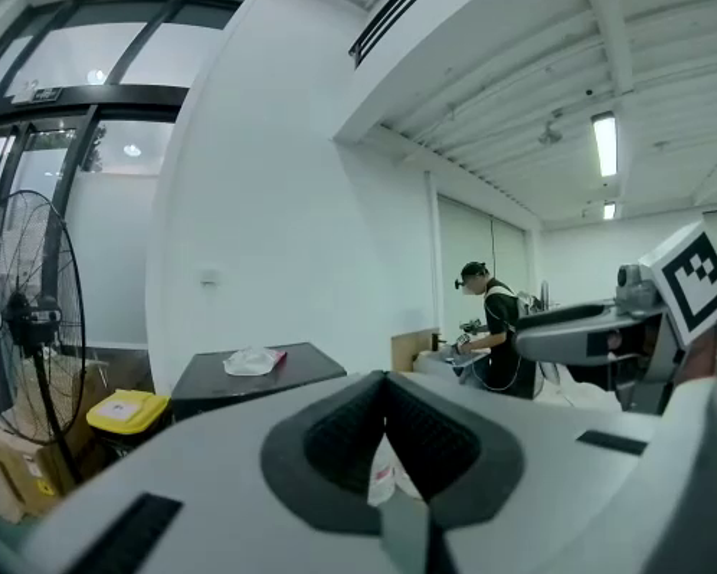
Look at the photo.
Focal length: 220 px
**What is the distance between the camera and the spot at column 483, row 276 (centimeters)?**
roughly 169.6 centimeters

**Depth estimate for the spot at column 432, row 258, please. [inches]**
roughly 84.5 inches

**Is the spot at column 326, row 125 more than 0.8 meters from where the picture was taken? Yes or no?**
yes

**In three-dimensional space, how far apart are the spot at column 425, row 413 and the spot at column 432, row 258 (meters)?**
roughly 2.229 meters

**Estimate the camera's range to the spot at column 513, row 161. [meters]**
roughly 2.005 meters

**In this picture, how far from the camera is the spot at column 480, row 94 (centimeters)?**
roughly 116.2 centimeters

